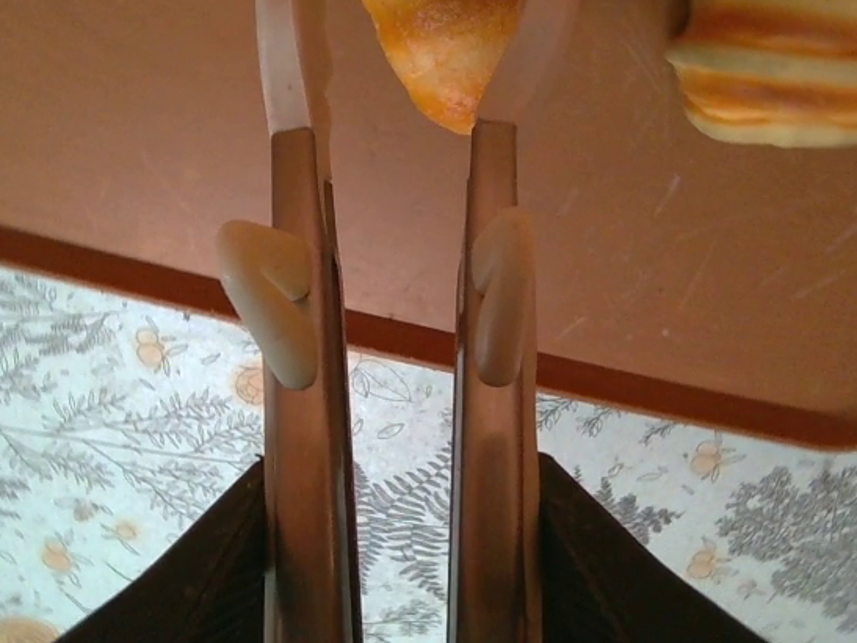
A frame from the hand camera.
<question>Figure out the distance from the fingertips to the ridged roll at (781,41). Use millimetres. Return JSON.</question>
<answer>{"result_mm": 141}</answer>
